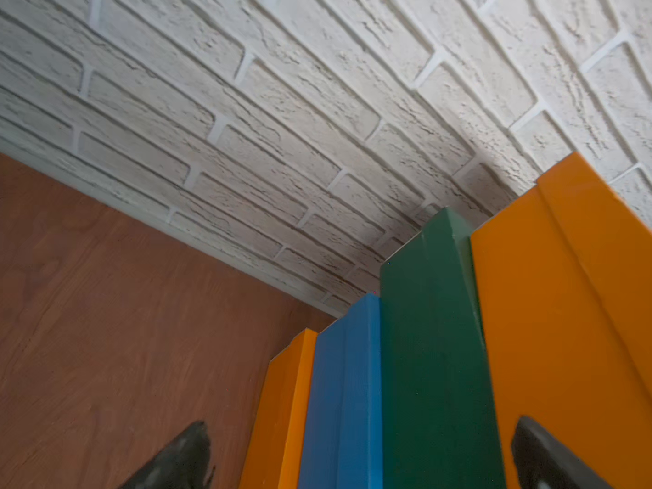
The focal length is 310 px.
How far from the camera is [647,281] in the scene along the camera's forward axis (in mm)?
155

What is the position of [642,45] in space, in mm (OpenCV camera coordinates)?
(348, -206, 304)

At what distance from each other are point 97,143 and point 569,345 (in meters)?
0.607

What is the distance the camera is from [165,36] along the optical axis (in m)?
0.388

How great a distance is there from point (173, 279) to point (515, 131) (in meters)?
0.529

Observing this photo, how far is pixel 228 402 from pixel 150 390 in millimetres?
95

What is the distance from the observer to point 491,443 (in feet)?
0.620

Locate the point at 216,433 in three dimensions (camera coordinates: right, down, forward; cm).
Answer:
(-13.8, 22.9, 41.5)

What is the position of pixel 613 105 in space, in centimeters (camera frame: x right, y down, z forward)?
(35.8, -16.2, 34.6)

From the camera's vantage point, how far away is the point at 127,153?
0.499 m

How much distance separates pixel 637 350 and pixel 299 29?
15.82 inches

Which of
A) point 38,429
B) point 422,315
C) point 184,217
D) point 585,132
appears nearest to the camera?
point 422,315

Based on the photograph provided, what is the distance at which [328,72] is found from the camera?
0.383 m

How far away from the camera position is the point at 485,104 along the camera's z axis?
0.375m

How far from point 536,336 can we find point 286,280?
0.473 meters

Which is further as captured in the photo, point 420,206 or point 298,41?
point 420,206

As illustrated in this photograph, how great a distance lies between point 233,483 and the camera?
1.291 feet

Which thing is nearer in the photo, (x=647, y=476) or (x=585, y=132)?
(x=647, y=476)

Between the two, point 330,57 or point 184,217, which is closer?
point 330,57

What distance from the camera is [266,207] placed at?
53.1 centimetres

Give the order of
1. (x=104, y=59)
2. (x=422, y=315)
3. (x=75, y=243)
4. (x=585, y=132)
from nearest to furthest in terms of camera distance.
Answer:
1. (x=422, y=315)
2. (x=585, y=132)
3. (x=104, y=59)
4. (x=75, y=243)

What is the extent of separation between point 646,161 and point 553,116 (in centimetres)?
15.9

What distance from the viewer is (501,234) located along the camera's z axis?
10.62 inches
